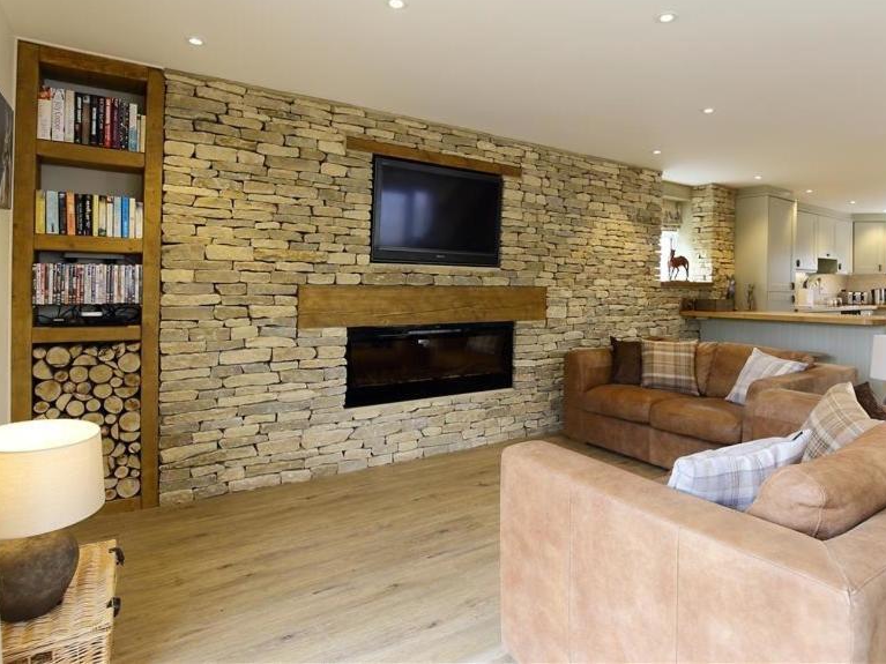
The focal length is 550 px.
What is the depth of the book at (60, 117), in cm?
295.3
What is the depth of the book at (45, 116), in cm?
291.2
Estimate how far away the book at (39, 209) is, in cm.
288.5
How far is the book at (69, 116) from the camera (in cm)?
298.2
